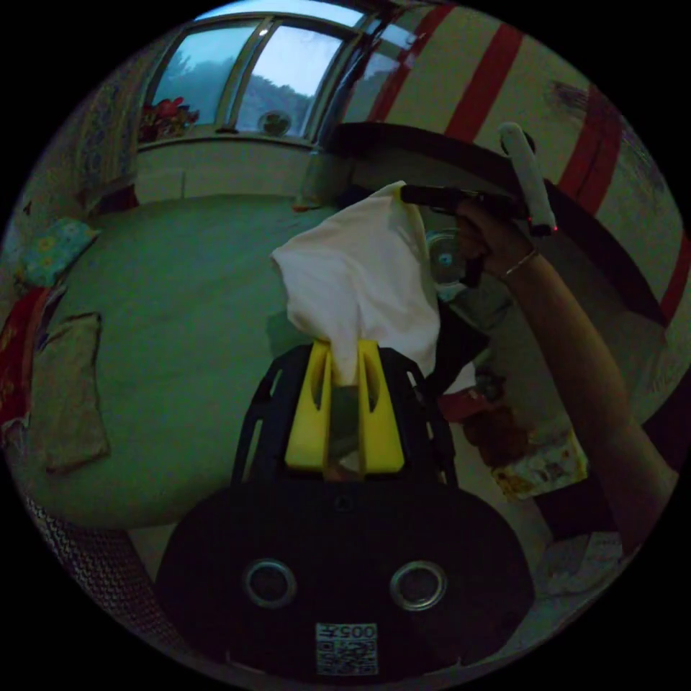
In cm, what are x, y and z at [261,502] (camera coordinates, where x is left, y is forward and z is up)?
(2.5, 4.5, -4.3)

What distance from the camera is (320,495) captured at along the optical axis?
48mm

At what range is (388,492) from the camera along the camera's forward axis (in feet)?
0.160

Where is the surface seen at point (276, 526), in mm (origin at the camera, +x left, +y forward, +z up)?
(19, 40, -46)

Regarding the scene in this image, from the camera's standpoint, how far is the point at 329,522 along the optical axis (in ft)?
0.137

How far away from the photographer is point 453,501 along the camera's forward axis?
4.5 cm

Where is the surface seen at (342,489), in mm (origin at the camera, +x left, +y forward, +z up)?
(2, 50, -39)

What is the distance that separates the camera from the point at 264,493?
4.7 cm

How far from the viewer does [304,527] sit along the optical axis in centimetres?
4.0

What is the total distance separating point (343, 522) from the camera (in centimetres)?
4.2

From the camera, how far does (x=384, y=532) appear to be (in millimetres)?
39

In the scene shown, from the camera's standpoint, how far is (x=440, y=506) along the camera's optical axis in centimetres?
4.4
